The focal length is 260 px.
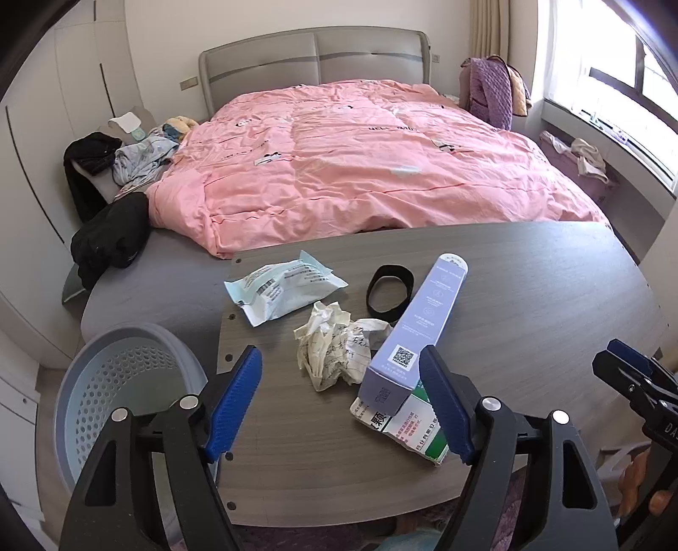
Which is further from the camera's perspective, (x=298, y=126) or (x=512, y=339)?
(x=298, y=126)

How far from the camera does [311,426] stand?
7.61 inches

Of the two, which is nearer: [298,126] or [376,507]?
[376,507]

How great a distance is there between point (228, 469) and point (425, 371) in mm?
187

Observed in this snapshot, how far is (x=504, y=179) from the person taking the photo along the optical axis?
23.27 inches

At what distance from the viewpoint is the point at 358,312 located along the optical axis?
0.261 m

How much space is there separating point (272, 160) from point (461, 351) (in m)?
0.699

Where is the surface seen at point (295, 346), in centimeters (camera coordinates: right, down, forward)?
(-4.3, 5.4, 24.0)

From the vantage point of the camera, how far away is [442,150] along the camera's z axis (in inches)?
27.88

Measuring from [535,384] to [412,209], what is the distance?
411 millimetres

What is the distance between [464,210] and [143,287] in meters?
0.759

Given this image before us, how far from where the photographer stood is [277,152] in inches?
28.43

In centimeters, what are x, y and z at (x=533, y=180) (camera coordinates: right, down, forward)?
(60.5, -34.1, 60.0)

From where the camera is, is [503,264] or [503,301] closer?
[503,301]

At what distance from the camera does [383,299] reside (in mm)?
269

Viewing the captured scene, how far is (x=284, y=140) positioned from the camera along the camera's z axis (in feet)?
2.750

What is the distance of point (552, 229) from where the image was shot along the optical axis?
0.339m

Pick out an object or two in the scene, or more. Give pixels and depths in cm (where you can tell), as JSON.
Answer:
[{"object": "black band", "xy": [389, 292]}, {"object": "green-and-white carton", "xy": [406, 424], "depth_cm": 16.7}, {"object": "long purple box", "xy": [418, 328], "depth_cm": 17.1}, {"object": "pale blue plastic wrapper", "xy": [281, 286], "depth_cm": 24.7}, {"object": "grey wooden table", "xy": [529, 305], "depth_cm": 25.1}, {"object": "blue-grey perforated bin", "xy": [123, 381]}]
